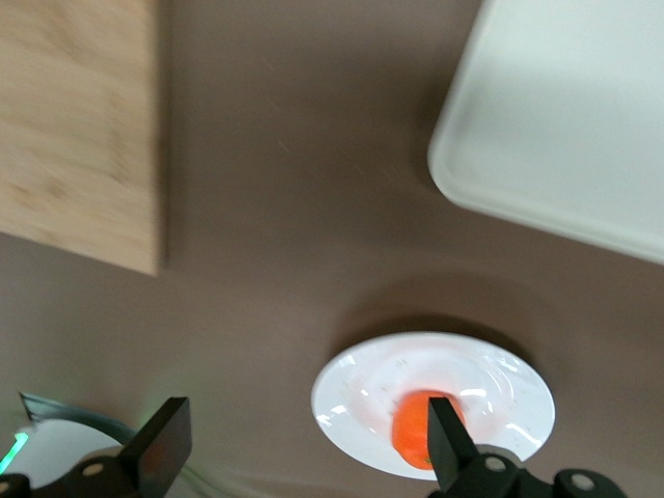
distance from camera to the spot at (x=160, y=89)? In inches, please. Round it. 11
I want the depth gap: how far behind the spot at (x=154, y=108) is the spot at (x=483, y=430)? In inches, please. Round it. 6
Report the point-to-point distance between the spot at (x=160, y=89) and the spot at (x=483, y=430). In inches, please. Round it. 17
Determine whether the spot at (x=463, y=157) is positioned farther from the camera than the spot at (x=619, y=309). Yes or no? no
How long would a straight line from the spot at (x=463, y=157) to the spot at (x=380, y=82) be? In inches, please. Round it. 3
how far between the spot at (x=601, y=229) and the spot at (x=619, y=309)
In inches, please. Round it. 3
